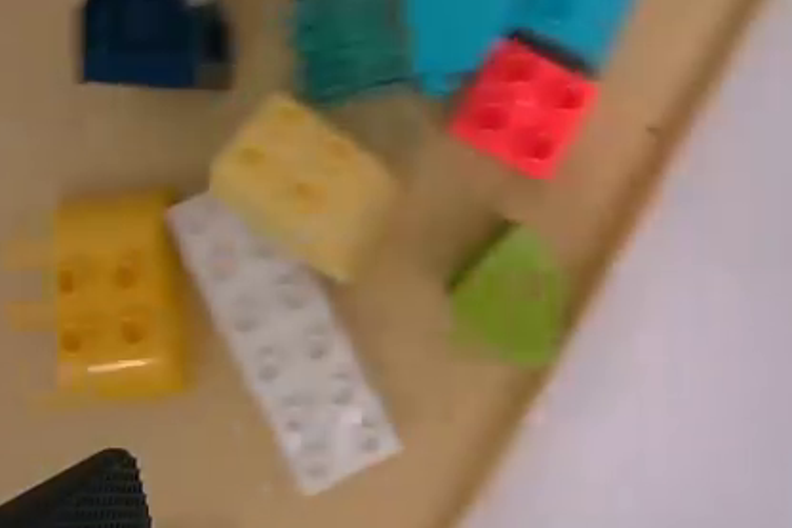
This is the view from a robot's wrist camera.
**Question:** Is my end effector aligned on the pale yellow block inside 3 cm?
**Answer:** no

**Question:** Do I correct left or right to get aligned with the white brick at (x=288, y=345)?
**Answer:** left

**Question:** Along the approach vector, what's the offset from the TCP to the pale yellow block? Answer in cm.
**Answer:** roughly 12.5 cm

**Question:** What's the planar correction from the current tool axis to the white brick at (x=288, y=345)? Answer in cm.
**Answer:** left: 6.5 cm, then down: 6.2 cm

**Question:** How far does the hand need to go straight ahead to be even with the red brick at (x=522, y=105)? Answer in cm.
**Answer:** roughly 13.5 cm

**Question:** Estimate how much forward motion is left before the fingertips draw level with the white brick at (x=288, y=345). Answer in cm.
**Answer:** roughly 11.6 cm

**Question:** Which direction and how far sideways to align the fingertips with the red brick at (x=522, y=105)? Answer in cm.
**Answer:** right: 0.6 cm

